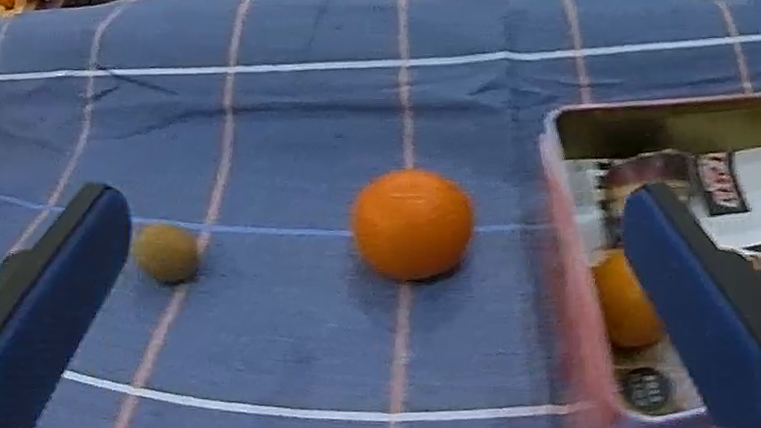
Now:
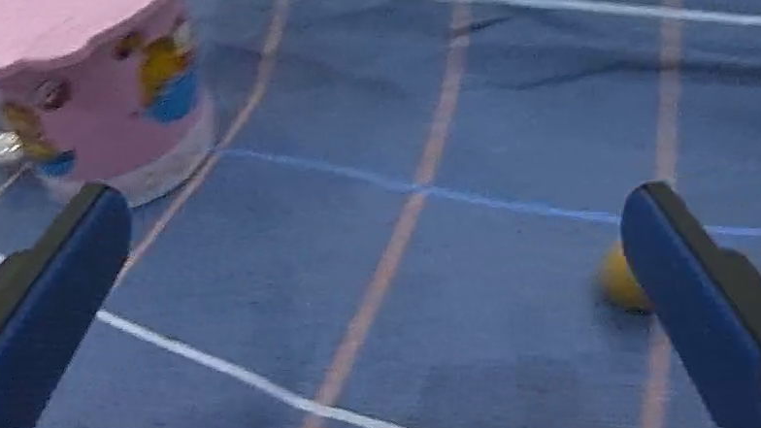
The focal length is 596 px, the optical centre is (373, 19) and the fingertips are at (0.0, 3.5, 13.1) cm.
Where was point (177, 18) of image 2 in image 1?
out of view
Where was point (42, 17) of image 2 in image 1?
out of view
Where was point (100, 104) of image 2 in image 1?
out of view
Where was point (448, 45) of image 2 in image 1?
[83, 109]
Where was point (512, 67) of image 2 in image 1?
[118, 122]
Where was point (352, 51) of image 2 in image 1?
[25, 119]
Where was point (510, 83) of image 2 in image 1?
[116, 134]
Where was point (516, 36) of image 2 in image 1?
[123, 99]
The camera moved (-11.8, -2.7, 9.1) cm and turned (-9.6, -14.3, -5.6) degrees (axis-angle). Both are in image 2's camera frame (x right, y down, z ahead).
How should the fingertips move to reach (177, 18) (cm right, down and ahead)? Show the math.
Match in image 1: out of view, so can't triangulate
Estimated depth ~ 21.3 cm
Right of the camera ~ -7.3 cm
Down from the camera ~ 0.0 cm
From the fingertips = (right, down, depth) - fingertips = (-7.3, 0.0, 21.3) - (0.0, 3.5, 13.1) = (-7.3, -3.5, 8.2) cm
Between the fingers? no
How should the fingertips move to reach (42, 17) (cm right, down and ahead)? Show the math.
Match in image 1: out of view, so can't triangulate
Estimated depth ~ 19.0 cm
Right of the camera ~ -11.9 cm
Down from the camera ~ -0.1 cm
From the fingertips = (right, down, depth) - fingertips = (-11.9, -0.1, 19.0) - (0.0, 3.5, 13.1) = (-11.9, -3.6, 5.9) cm
Between the fingers? no
